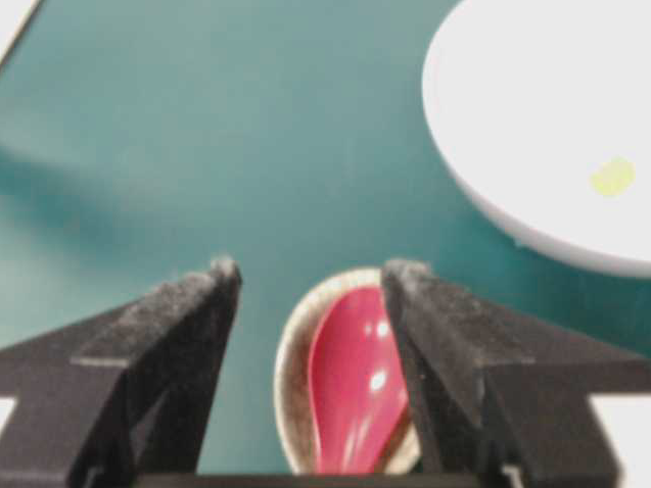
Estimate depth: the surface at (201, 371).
~13.0 cm
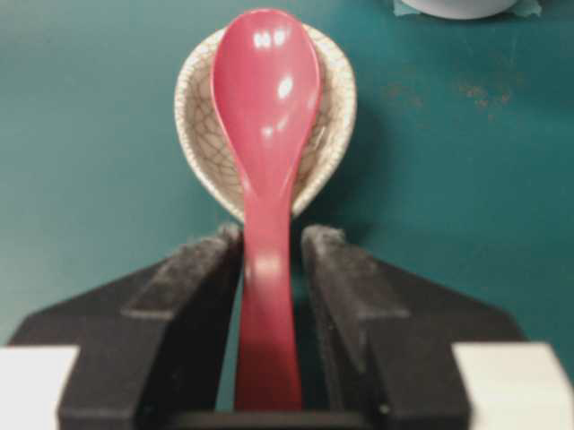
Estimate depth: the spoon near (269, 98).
~19.5 cm
